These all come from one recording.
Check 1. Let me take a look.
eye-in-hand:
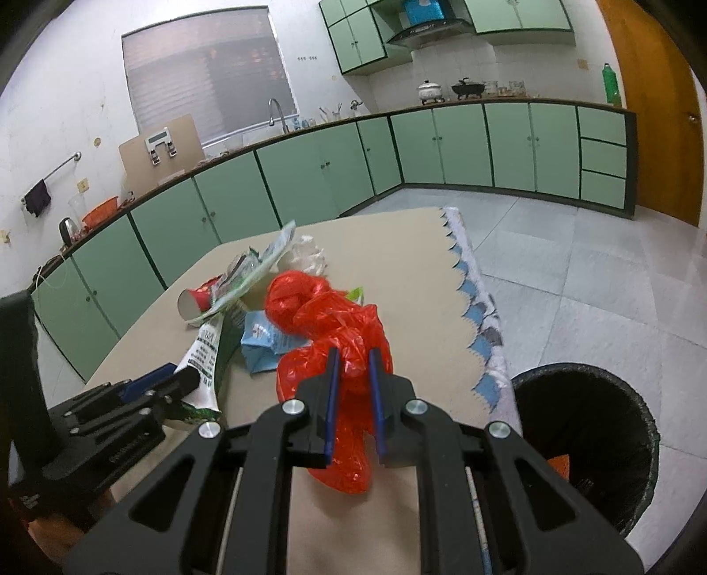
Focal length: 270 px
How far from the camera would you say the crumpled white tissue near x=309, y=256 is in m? 0.31 m
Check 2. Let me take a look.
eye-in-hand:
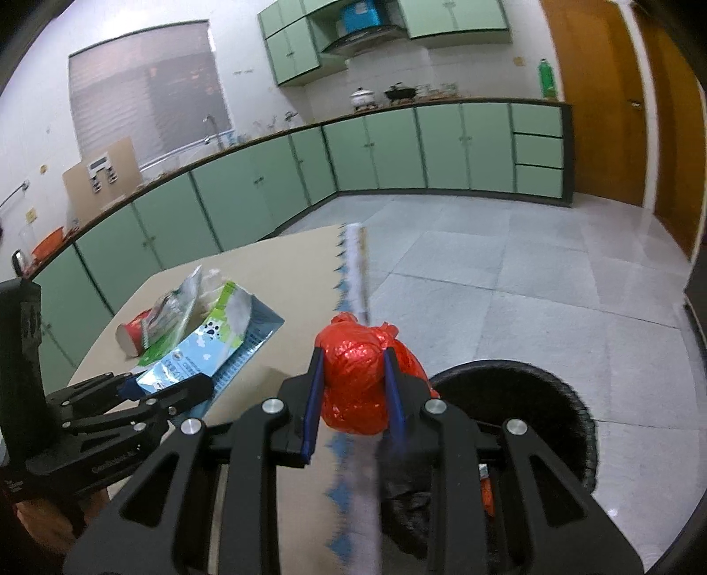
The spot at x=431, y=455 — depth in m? 0.06 m
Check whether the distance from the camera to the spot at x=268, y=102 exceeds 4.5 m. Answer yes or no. No
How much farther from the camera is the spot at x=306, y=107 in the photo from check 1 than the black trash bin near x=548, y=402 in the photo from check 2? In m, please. 1.75 m
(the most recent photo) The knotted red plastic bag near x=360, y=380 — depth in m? 0.11 m
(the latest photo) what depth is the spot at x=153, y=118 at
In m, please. 1.35 m
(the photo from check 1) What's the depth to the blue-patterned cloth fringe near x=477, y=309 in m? 0.21 m
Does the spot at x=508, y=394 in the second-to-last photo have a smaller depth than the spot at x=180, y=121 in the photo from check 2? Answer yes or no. Yes
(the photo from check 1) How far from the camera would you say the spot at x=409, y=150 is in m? 2.20 m
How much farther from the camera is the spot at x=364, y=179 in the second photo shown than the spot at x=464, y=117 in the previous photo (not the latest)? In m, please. 0.67 m
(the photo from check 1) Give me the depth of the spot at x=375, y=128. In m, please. 2.06 m
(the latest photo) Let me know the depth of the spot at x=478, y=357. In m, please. 0.76 m
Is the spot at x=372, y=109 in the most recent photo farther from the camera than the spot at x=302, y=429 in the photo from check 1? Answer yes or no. Yes
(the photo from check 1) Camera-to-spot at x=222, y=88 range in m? 1.54 m
